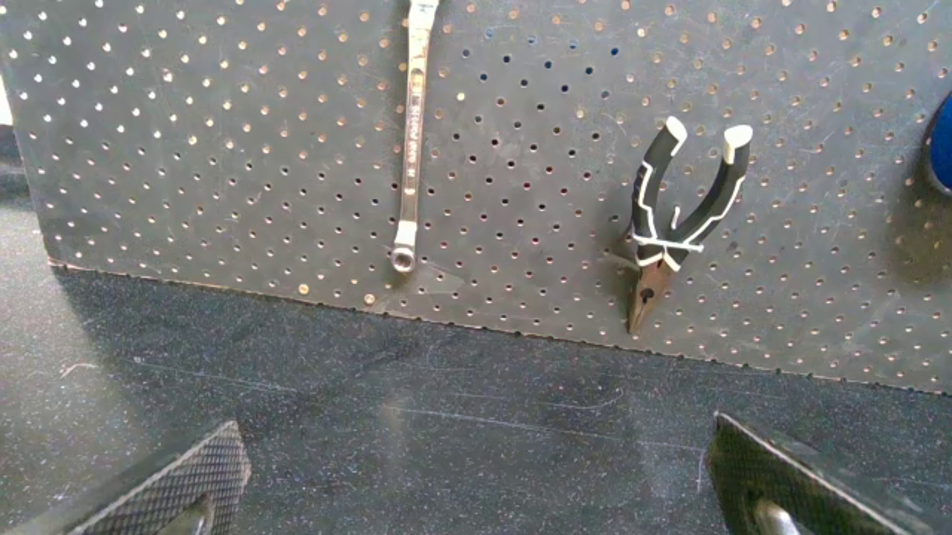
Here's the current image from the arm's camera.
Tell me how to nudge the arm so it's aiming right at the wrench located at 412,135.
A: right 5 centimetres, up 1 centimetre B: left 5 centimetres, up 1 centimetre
B
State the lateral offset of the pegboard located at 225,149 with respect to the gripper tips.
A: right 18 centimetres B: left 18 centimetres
B
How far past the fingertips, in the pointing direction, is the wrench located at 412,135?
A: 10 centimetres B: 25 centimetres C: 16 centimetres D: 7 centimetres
B
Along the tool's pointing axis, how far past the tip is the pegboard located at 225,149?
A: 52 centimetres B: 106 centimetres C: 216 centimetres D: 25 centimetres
D
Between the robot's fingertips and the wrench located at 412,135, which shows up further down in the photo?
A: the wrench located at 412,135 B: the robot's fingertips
B
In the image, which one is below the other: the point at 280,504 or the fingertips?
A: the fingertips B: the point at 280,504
B
